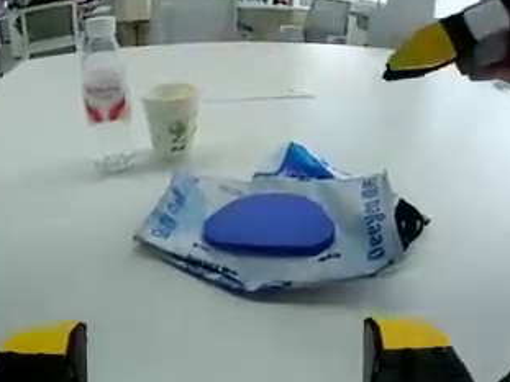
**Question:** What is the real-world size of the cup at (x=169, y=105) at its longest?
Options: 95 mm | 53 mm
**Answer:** 95 mm

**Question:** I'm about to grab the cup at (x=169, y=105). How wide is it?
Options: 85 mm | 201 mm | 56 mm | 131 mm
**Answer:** 56 mm

